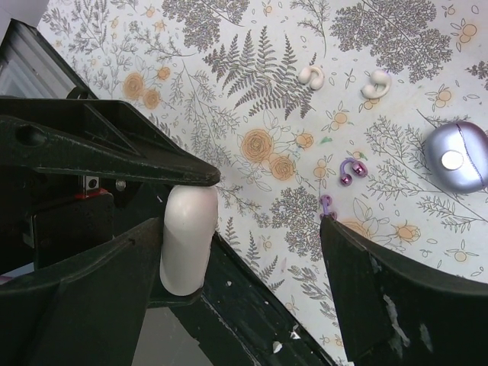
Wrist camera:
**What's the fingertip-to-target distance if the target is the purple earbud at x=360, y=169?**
7.5 in

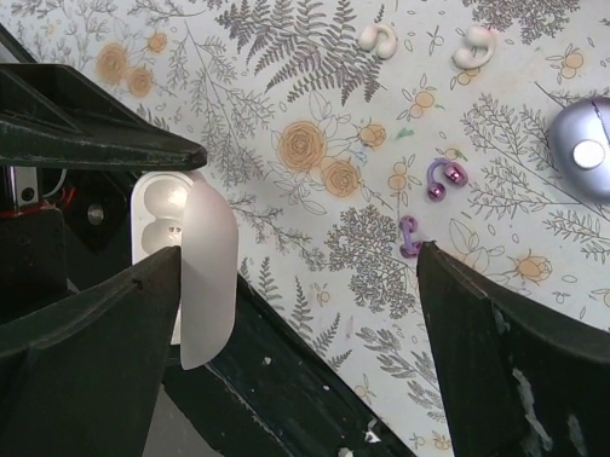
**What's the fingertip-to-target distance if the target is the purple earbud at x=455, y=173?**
7.6 in

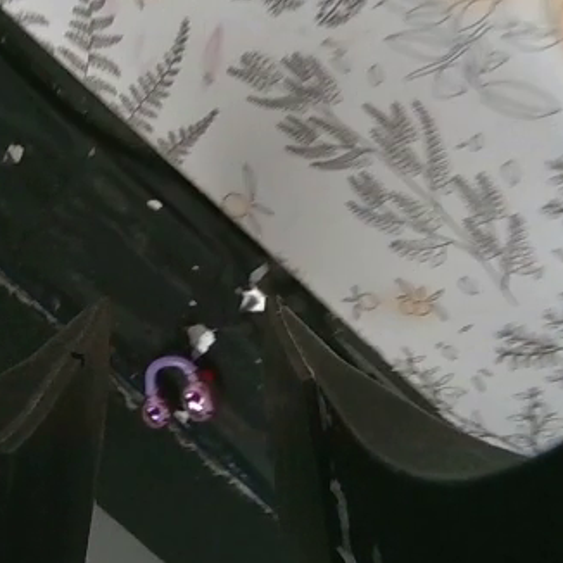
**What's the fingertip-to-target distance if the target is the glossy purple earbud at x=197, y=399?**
4.0 in

